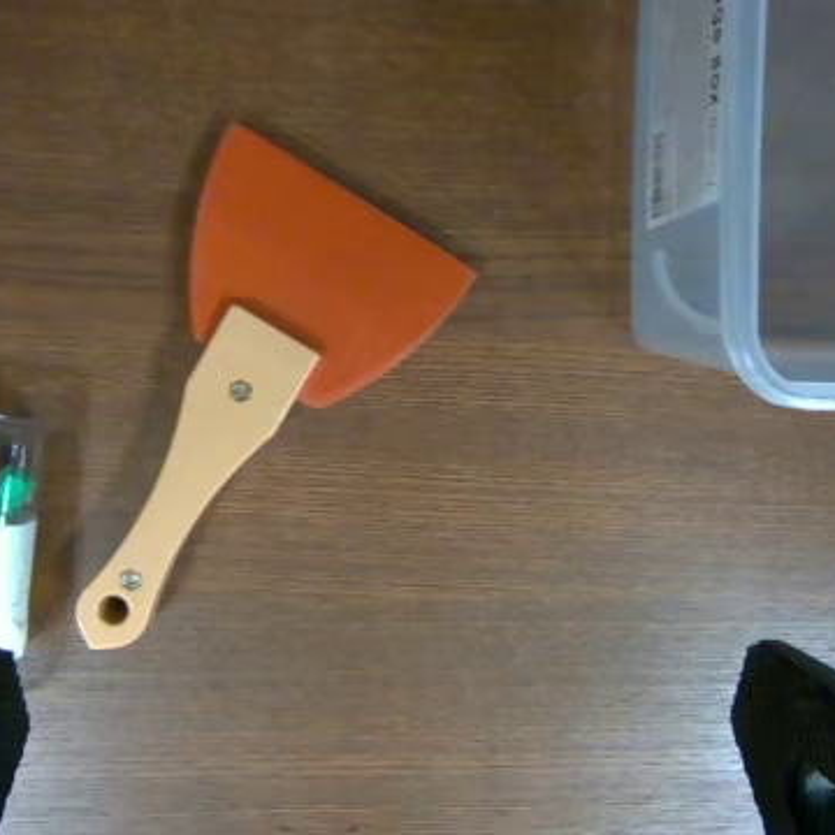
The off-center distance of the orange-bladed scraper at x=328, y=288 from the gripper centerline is 2 centimeters to the left.
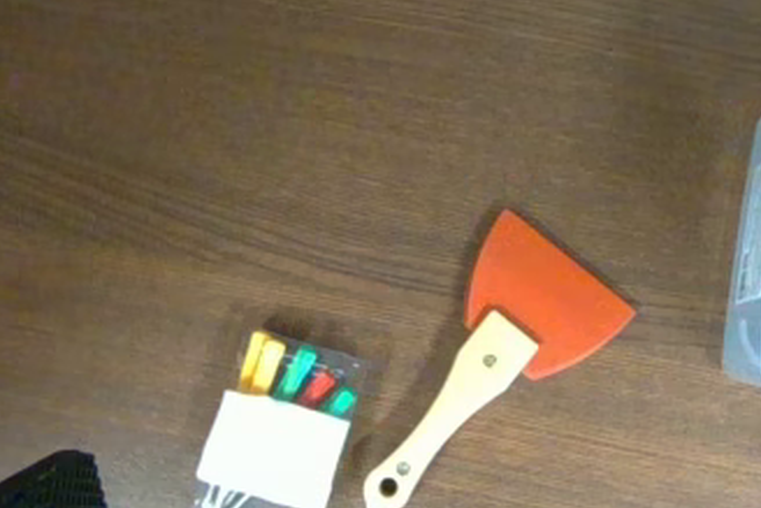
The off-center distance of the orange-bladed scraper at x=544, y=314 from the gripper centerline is 5 centimeters to the right.
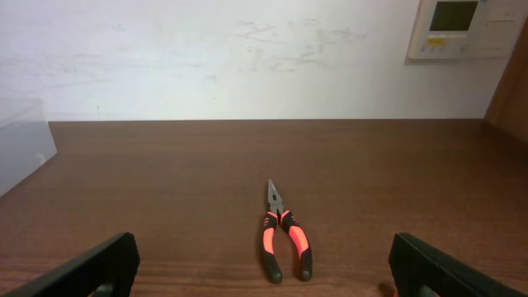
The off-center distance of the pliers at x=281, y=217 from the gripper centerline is 2 centimeters to the right.
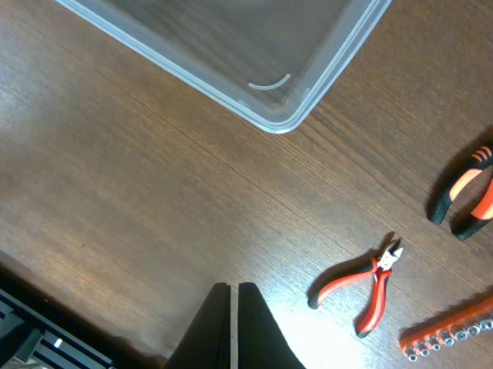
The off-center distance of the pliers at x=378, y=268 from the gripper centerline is 15 centimeters to the right.
